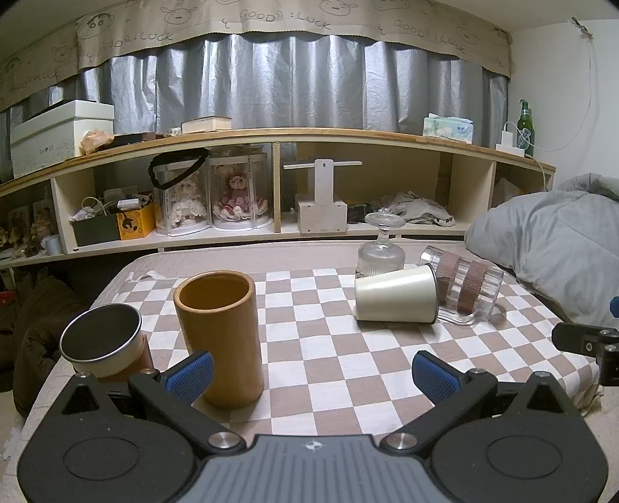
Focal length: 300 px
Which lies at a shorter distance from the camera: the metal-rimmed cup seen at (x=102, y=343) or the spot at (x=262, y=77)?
The metal-rimmed cup seen at (x=102, y=343)
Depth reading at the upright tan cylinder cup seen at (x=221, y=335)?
22.3 cm
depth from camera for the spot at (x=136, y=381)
8.1 cm
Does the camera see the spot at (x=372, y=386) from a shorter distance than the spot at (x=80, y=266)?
Yep
